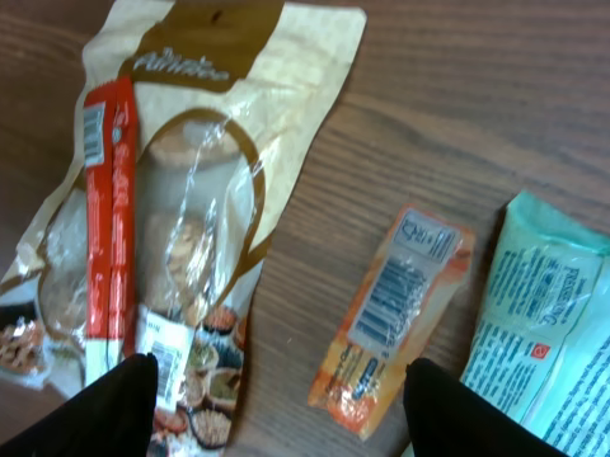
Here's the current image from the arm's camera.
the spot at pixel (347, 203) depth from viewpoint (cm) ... 19.1
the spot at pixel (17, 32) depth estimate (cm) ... 27.1
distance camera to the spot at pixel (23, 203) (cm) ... 25.4
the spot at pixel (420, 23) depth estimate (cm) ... 18.8
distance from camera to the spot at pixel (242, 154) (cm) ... 18.6
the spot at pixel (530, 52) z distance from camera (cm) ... 17.3
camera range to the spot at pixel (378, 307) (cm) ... 18.3
